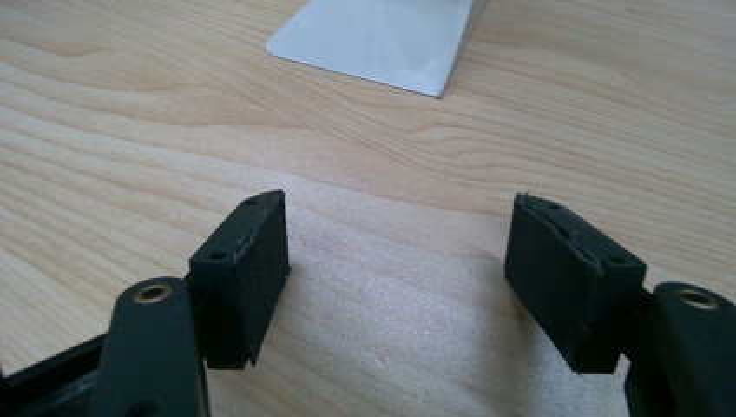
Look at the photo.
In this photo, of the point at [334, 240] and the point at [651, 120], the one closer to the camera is the point at [334, 240].
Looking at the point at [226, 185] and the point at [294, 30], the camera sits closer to the point at [226, 185].
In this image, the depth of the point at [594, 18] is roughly 19 centimeters.
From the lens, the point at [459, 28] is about 18 centimeters away.
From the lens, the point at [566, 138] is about 14 centimeters away.
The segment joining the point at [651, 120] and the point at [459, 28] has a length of 9 centimeters.
